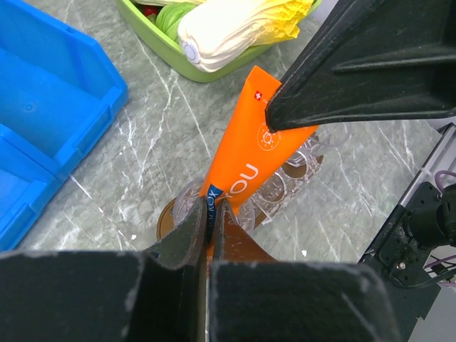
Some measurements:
Input: What's the distance between the gripper's fingertips and the blue bin seen at (64,92)? Spell it out.
Output: Fifteen inches
Input: Can you tell how far the orange toothpaste tube seen at (251,153) is from the camera? Spell it out.
Output: Five inches
Input: In this wrist-cam shot, is the orange toothpaste tube seen at (251,153) on the left or the right side of the fingers?
Output: Right
